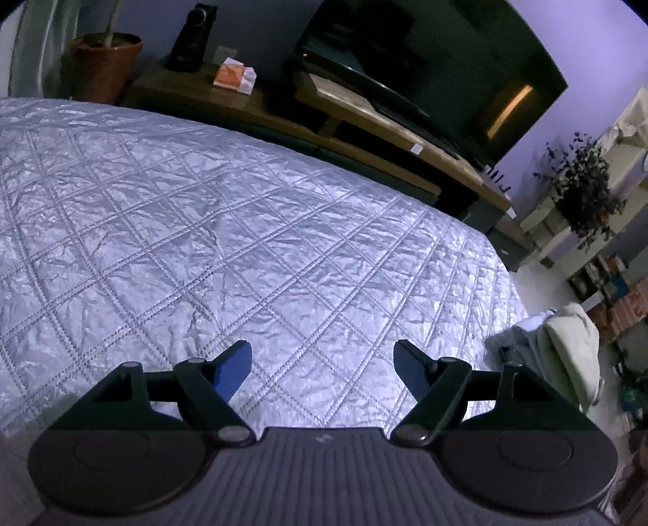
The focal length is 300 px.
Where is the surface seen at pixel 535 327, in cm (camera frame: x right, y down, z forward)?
(31.4, 8.0, 35.8)

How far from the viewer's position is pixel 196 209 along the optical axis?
277mm

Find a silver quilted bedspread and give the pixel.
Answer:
(202, 211)

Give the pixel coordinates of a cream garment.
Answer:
(571,344)

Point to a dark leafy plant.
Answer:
[583,189]

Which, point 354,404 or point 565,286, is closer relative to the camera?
point 354,404

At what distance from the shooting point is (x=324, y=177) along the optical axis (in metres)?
0.427

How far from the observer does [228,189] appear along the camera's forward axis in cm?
31.6

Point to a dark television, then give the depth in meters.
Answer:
(425, 60), 0.835 meters

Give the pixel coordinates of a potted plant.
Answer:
[105,65]

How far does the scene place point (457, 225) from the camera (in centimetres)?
61.3

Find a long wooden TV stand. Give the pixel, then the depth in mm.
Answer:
[364,117], 842 mm

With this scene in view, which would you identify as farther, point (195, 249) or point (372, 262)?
point (372, 262)

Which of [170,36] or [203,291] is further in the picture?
[170,36]

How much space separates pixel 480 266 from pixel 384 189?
0.831 ft

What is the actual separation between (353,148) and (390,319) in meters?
0.780

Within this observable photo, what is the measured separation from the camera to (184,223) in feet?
0.853

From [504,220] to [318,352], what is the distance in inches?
73.64

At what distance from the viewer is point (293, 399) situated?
0.694ft

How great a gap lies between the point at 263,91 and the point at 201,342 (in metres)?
1.013

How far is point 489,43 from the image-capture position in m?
0.755

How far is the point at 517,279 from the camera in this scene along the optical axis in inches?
78.06

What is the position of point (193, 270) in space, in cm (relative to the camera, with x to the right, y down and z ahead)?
(-10.7, -0.3, 23.5)
